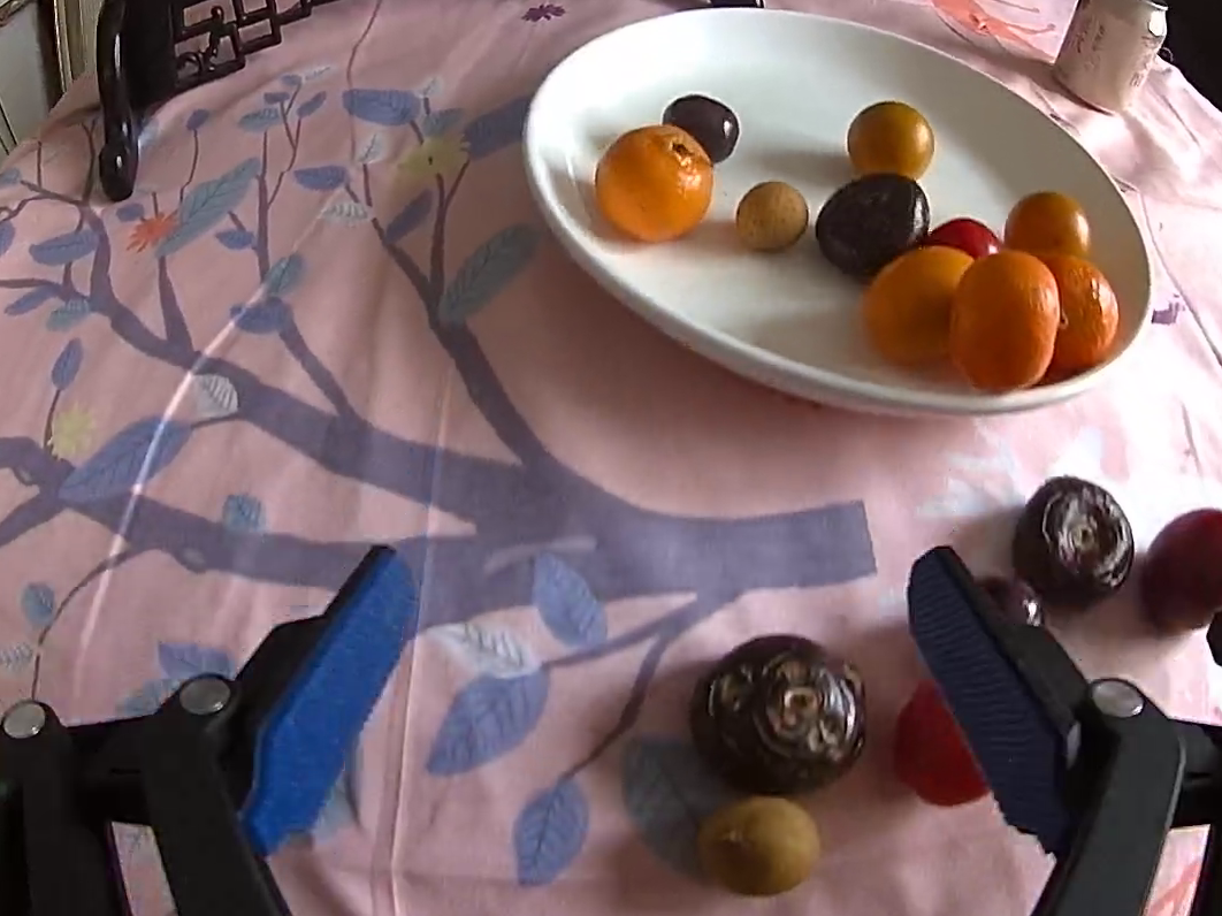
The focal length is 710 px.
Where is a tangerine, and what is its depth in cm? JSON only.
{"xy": [655, 182], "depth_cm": 22.9}
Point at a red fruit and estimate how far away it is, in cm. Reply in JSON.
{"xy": [936, 764], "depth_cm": 13.1}
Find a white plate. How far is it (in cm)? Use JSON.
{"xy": [776, 318], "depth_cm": 22.9}
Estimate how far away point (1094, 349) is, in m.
0.190
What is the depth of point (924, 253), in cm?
20.6
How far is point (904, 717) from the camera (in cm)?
14.4
